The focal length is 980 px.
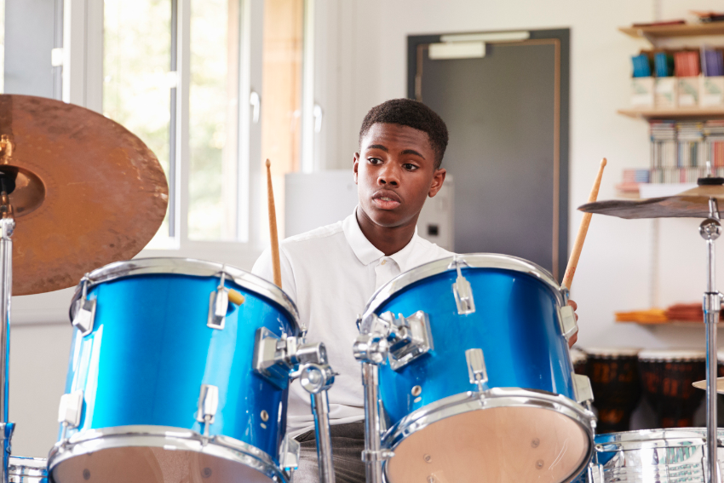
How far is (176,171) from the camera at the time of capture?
13.4ft

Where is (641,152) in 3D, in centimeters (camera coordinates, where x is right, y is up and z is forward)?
(133, 42, 469)

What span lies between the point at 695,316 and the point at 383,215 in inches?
105

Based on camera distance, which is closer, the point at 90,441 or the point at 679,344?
the point at 90,441

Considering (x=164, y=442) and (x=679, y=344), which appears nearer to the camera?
(x=164, y=442)

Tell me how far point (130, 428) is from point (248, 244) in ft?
9.89

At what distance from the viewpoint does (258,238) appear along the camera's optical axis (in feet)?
14.6

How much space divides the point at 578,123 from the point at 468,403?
3.55 metres

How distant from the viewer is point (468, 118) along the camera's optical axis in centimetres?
493

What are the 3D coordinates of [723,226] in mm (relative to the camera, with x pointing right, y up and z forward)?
(1663, 70, 4540)

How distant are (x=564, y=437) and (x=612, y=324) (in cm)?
323

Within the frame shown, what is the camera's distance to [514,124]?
4.86 meters

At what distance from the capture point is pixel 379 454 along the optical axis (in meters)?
1.46

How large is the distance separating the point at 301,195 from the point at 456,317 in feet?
9.26

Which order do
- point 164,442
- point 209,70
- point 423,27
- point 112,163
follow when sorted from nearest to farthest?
point 164,442
point 112,163
point 209,70
point 423,27

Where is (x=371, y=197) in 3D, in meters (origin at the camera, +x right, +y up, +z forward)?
(0.02, 0.10, 2.21)

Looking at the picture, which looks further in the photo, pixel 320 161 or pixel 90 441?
pixel 320 161

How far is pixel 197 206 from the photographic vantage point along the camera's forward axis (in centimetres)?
420

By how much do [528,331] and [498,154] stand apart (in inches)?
135

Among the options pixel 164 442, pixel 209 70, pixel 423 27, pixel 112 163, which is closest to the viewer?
pixel 164 442

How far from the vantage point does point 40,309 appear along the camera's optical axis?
333cm

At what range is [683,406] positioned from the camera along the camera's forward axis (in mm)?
4248

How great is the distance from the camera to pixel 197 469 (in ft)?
4.96
